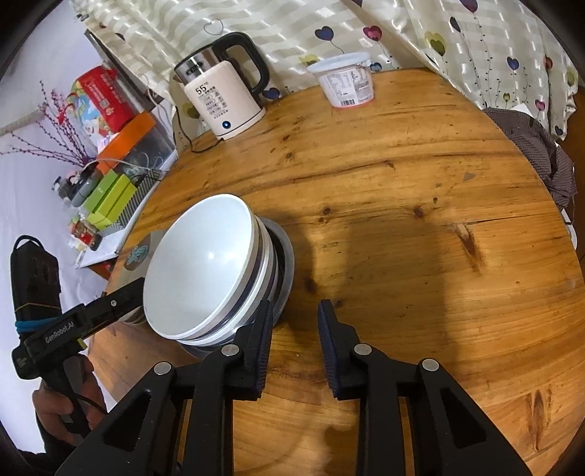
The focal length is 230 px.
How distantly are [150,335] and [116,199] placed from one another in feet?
1.722

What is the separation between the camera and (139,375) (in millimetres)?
209

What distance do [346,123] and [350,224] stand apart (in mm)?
205

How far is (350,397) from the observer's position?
0.213 feet

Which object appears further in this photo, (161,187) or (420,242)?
(161,187)

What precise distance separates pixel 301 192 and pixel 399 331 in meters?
0.182

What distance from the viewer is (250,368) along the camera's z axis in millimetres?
72

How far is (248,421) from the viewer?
13.7 centimetres

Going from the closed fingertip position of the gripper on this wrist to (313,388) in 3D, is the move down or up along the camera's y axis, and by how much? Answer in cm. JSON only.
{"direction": "down", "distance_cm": 6.2}

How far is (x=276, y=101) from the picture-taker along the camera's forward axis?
525mm

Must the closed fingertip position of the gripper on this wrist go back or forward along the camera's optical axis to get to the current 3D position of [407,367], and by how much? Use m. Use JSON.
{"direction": "back", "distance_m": 0.063}

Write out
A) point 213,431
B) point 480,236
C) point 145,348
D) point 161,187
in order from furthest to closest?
point 161,187 > point 145,348 > point 480,236 > point 213,431

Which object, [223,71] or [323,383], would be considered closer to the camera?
[323,383]

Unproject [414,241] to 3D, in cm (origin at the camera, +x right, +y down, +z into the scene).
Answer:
(9.9, -0.5, 16.3)

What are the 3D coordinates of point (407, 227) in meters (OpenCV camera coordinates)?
(0.098, -0.017, 0.172)

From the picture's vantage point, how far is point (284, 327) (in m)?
0.173

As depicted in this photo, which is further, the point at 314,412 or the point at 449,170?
the point at 449,170

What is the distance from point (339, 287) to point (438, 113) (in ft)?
0.981

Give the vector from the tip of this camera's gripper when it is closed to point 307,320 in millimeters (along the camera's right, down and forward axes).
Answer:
(11, 20, 39)

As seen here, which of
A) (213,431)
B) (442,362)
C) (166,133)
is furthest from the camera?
(166,133)

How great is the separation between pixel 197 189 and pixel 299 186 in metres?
0.230

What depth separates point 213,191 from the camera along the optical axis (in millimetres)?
354

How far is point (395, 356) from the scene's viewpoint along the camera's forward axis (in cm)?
12.6

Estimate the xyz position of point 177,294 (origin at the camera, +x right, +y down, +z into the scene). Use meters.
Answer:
(-0.097, 0.038, 0.170)

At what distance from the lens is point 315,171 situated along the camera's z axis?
0.870 ft

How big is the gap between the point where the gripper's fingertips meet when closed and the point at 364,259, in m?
0.079

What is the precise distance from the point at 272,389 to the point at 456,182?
0.811 feet
